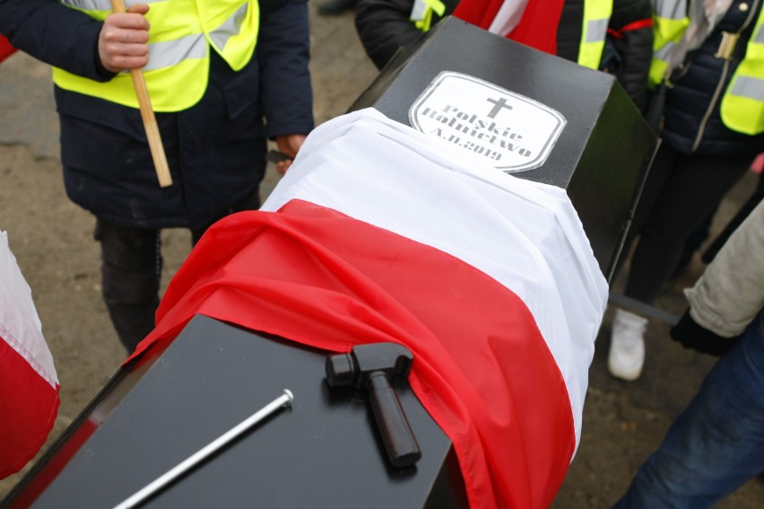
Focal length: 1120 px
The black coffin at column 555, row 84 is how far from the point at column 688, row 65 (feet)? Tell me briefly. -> About 2.2 feet.
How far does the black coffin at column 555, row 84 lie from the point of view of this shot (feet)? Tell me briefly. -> Maybe 7.6 feet.
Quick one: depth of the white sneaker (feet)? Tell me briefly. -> Somewhere near 11.3 feet.
